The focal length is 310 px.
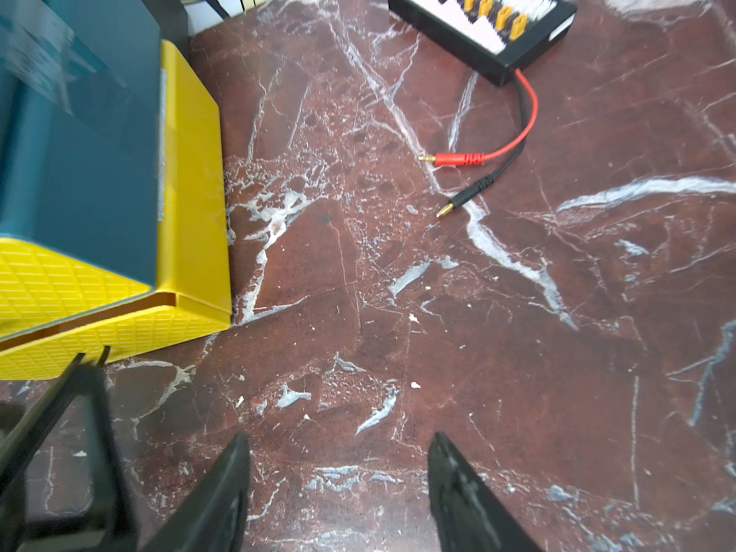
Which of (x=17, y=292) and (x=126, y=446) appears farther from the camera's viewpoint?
(x=126, y=446)

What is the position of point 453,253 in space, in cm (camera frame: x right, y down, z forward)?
(5.9, -1.5, 22.4)

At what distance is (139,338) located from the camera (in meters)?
0.201

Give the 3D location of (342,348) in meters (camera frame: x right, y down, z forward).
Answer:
(-0.019, 0.047, 0.217)

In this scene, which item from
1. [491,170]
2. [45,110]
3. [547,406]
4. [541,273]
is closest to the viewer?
[45,110]

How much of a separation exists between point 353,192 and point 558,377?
0.590ft

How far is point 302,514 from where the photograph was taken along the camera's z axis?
0.192 m

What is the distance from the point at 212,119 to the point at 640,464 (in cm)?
37.3

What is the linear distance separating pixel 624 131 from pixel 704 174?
0.049 metres

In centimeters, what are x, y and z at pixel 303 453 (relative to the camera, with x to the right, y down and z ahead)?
(-4.3, 10.9, 20.2)

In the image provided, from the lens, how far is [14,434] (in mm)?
112

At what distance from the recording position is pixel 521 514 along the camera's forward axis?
0.585 feet

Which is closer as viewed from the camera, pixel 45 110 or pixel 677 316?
pixel 45 110

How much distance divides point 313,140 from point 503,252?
0.179 m

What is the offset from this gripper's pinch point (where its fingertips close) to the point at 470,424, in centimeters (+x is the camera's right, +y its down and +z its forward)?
(6.9, 3.3, 9.8)

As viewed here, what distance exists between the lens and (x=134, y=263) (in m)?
0.148

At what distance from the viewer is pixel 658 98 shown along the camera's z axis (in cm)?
23.2

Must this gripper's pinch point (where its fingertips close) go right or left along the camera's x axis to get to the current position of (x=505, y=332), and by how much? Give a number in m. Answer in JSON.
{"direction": "right", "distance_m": 0.094}

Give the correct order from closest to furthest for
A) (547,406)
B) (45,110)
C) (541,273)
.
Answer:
(45,110), (547,406), (541,273)

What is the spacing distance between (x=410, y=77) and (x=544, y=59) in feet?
0.337

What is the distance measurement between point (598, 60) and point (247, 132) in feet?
0.957

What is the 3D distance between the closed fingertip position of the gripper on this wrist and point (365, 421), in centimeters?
11.4

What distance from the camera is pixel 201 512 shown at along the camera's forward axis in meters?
0.063

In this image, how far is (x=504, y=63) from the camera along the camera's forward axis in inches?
9.41

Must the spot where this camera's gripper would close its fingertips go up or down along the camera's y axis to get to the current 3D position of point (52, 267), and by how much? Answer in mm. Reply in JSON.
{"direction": "up", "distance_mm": 53}

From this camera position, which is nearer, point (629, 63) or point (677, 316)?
point (677, 316)

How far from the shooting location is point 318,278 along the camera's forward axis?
235mm
